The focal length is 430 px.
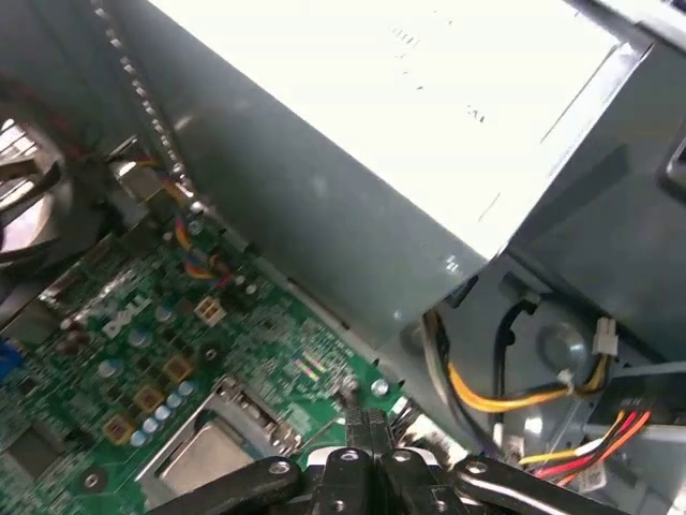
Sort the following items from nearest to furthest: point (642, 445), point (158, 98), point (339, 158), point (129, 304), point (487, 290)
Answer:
1. point (339, 158)
2. point (158, 98)
3. point (642, 445)
4. point (129, 304)
5. point (487, 290)

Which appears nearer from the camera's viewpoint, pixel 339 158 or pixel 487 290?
pixel 339 158

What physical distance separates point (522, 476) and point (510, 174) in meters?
0.069

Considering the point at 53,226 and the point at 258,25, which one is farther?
the point at 53,226

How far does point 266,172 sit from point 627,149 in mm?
133

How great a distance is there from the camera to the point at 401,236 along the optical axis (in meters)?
0.110

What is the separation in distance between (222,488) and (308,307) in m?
0.139

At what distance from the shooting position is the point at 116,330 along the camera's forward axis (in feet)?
0.703

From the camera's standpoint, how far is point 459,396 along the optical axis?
19.9 centimetres

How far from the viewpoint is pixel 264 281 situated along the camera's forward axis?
0.758 ft

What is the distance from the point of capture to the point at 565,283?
24.1 cm

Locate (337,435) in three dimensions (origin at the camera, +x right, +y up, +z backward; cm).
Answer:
(-0.3, -8.3, -20.5)

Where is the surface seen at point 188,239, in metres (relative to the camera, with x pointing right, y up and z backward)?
(-0.086, 0.013, -0.233)

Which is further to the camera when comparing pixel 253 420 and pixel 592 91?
pixel 253 420

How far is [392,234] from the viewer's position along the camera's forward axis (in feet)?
0.366

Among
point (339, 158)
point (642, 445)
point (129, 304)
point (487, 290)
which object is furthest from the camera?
point (487, 290)

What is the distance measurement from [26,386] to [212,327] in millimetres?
90

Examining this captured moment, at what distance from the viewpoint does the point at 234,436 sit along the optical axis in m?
0.200

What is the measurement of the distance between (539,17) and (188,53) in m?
0.096

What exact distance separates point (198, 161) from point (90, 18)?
0.064 m

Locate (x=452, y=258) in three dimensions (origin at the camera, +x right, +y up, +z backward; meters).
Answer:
(0.026, 0.001, -0.100)

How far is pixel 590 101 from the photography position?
10.6cm

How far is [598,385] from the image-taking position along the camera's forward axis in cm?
22.2
